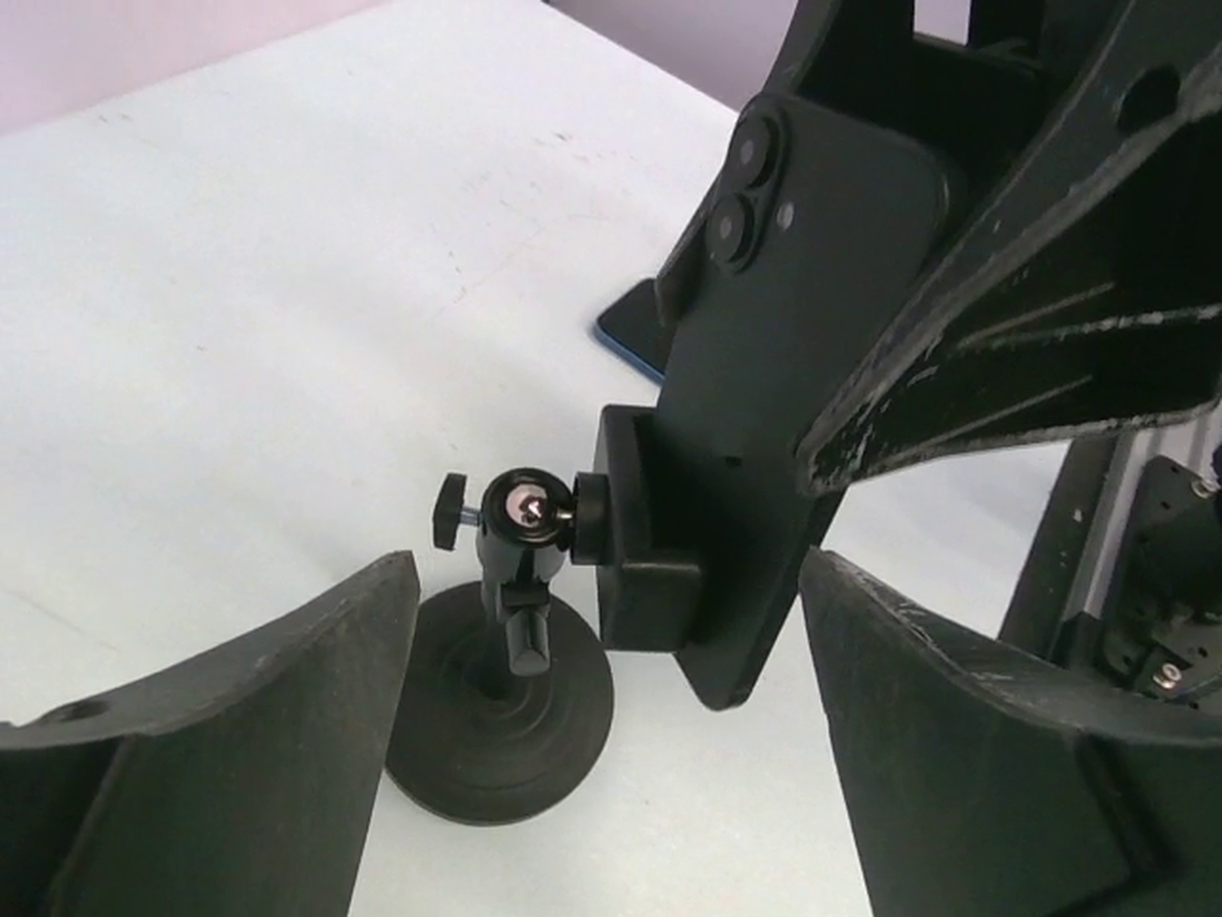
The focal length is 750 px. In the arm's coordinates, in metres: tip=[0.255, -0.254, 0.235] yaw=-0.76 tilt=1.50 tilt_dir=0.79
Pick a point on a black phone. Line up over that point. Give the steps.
Black phone: at (821, 287)
Where the gripper would land: (521, 794)
Offset right in the image ~ 0.040 m
Offset up in the image ~ 0.049 m
Image right, in the arm's axes = (cos(yaw), sin(yaw)) = (cos(-0.76), sin(-0.76)) = (0.725, -0.689)
Image up, in the arm's axes = (-sin(yaw), cos(yaw)) = (0.689, 0.725)
Move = offset right * image right + offset up * image up = 0.040 * (0.725, -0.689) + 0.049 * (0.689, 0.725) = (0.063, 0.008) m
New position = tip + move = (0.255, -0.254) + (0.063, 0.008) = (0.318, -0.246) m
Length of the move = sqrt(0.063**2 + 0.008**2) = 0.064 m
Lined up to begin with (within 0.02 m)? 0.064 >= 0.02, so no
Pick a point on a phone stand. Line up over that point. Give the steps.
Phone stand: at (510, 575)
Where the gripper would land: (521, 794)
Offset right in the image ~ -0.017 m
Offset up in the image ~ 0.035 m
Image right, in the arm's axes = (cos(yaw), sin(yaw)) = (cos(-0.76), sin(-0.76)) = (0.725, -0.689)
Image up, in the arm's axes = (-sin(yaw), cos(yaw)) = (0.689, 0.725)
Move = offset right * image right + offset up * image up = -0.017 * (0.725, -0.689) + 0.035 * (0.689, 0.725) = (0.012, 0.037) m
New position = tip + move = (0.255, -0.254) + (0.012, 0.037) = (0.267, -0.217) m
Length of the move = sqrt(0.012**2 + 0.037**2) = 0.039 m
Lined up to begin with (within 0.02 m)? 0.039 >= 0.02, so no
